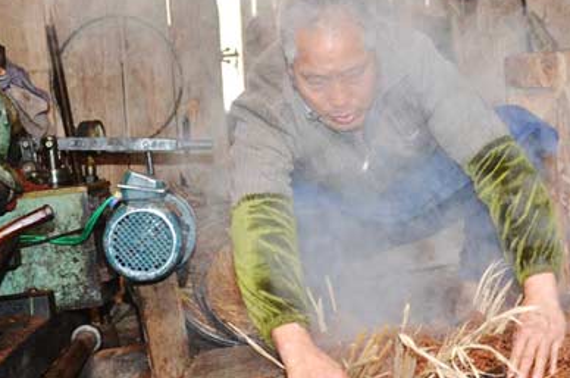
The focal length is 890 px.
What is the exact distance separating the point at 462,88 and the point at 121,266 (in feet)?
5.12

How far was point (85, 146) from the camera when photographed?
12.7ft

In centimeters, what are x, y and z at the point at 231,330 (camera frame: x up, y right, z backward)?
(-65, -25, -415)

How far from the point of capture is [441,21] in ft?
18.4

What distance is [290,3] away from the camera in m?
3.30

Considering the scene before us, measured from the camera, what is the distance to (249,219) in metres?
3.22

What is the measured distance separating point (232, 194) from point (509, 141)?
1065 mm

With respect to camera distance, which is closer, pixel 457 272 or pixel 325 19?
pixel 325 19

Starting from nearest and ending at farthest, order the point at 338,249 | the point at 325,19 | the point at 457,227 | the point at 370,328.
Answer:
the point at 325,19 → the point at 370,328 → the point at 338,249 → the point at 457,227

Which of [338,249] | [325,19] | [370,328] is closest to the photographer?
[325,19]

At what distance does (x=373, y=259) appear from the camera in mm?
4798

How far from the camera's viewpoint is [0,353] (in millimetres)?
3147

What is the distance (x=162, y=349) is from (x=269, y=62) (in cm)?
137

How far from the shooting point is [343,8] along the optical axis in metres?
3.21

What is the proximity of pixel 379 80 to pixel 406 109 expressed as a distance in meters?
0.39

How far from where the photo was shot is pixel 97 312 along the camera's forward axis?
487 cm

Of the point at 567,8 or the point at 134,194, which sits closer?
the point at 134,194

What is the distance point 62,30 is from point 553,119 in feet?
9.86

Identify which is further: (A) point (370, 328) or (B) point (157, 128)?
(B) point (157, 128)

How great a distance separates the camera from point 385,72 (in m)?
3.47

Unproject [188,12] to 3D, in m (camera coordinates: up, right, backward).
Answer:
(1.12, -0.61, -5.61)

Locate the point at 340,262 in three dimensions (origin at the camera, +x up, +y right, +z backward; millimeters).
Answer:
(-380, 285, -4626)

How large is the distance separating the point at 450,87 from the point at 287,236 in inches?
36.2
